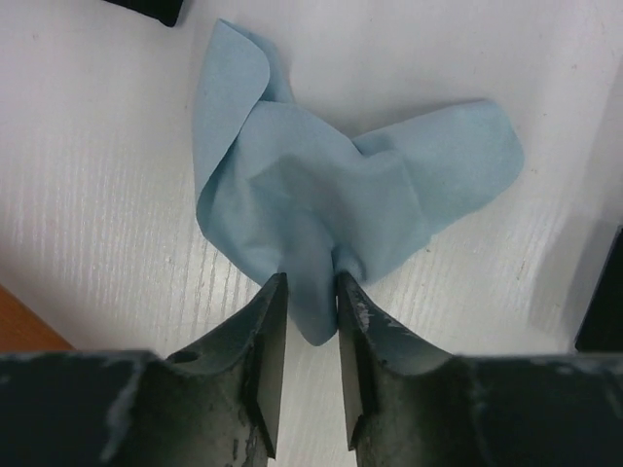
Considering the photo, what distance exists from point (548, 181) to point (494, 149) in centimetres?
3.2

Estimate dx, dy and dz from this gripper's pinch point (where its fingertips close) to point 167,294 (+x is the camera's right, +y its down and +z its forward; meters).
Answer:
(-0.057, 0.005, 0.001)

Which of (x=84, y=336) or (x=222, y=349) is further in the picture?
(x=84, y=336)

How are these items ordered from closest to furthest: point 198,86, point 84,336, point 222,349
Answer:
point 222,349 → point 198,86 → point 84,336

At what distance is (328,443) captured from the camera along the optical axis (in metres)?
0.163

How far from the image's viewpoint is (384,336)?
85mm

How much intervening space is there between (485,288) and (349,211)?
0.067m

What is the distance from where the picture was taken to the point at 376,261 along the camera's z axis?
0.451 feet

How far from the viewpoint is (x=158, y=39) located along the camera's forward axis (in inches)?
5.23

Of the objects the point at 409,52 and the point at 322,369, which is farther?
the point at 322,369

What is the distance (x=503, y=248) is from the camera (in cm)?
14.7

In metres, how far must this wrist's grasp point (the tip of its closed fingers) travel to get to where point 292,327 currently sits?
0.021

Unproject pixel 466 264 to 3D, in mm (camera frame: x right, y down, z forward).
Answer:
(58, 12, 148)

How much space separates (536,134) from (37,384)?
158mm

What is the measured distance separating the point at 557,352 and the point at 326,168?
12.3cm

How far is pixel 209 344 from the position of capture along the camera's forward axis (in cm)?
8.1

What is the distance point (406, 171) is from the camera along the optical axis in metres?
0.124

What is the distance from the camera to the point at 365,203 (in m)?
0.127

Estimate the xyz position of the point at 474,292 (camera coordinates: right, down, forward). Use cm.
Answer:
(6.2, 2.4, 15.1)

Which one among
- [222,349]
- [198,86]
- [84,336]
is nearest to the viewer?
[222,349]

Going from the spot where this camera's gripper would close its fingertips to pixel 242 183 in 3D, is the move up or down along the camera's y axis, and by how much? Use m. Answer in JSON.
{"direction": "up", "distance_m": 0.036}

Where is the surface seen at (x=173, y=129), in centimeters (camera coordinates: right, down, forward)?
(-5.3, -3.8, 13.8)

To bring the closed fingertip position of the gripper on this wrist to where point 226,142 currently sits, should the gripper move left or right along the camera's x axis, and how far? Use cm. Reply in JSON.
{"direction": "left", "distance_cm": 2.8}

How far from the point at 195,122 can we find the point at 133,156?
1.17 inches

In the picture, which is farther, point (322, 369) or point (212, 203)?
point (322, 369)

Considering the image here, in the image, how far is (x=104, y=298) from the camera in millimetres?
150

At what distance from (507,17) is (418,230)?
8.1 centimetres
